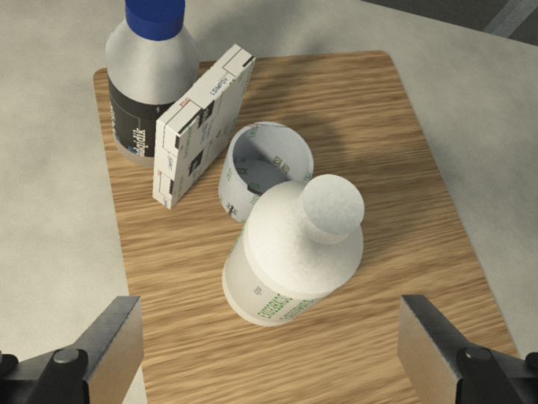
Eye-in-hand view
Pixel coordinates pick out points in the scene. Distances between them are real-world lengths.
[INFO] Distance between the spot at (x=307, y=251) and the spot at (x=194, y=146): 10cm
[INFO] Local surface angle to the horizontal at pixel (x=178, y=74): 62°
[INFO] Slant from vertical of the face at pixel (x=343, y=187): 90°
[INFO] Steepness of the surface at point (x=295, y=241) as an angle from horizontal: 54°
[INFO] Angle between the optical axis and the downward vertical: 28°
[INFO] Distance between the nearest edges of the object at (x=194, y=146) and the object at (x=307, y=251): 5cm
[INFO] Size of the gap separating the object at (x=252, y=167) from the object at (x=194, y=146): 1cm
